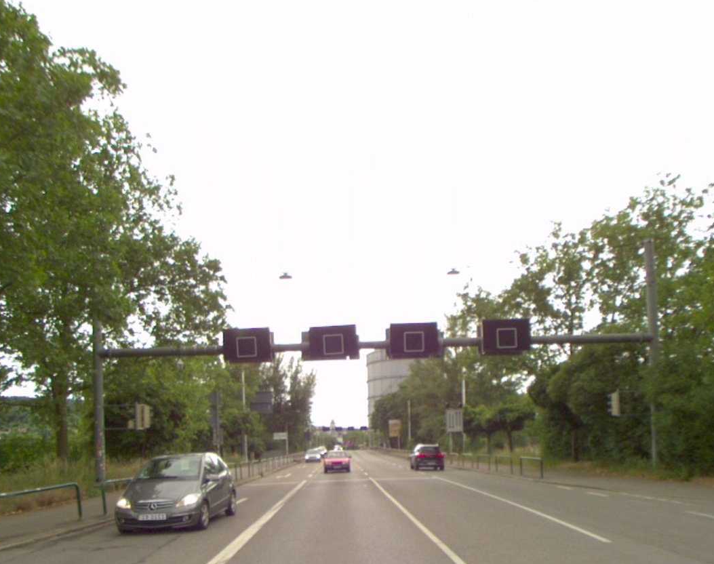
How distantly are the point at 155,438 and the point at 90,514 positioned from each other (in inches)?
549

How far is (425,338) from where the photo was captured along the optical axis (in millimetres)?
23458

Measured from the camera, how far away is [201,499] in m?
11.6

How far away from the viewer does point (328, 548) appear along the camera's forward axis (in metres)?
9.37

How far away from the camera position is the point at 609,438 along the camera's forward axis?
28.6 meters

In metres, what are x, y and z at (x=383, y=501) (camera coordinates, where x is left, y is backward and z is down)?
(-0.82, -17.65, 6.44)

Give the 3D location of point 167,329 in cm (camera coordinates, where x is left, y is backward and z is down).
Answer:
(931, -3058, 227)

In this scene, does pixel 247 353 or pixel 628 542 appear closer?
pixel 628 542

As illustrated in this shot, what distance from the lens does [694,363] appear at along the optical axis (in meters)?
22.9

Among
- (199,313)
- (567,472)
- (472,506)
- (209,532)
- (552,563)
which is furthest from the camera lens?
(199,313)

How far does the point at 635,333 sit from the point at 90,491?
71.4 ft

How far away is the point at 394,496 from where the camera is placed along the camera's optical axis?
19.2 m

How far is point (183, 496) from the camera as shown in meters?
11.4

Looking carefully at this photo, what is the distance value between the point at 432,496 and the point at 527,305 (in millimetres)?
18868

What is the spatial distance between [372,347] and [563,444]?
15.4m

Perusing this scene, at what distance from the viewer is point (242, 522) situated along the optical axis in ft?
43.5

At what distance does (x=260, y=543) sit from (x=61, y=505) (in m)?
10.6

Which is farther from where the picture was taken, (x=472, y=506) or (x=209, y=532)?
(x=472, y=506)

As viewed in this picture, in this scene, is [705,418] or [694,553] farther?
[705,418]

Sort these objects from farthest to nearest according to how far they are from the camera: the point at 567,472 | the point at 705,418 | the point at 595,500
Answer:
the point at 567,472
the point at 705,418
the point at 595,500

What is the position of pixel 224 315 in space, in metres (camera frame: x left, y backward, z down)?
(6.35, -30.20, 1.61)

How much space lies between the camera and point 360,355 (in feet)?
81.9

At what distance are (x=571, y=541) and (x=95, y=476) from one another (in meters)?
19.7
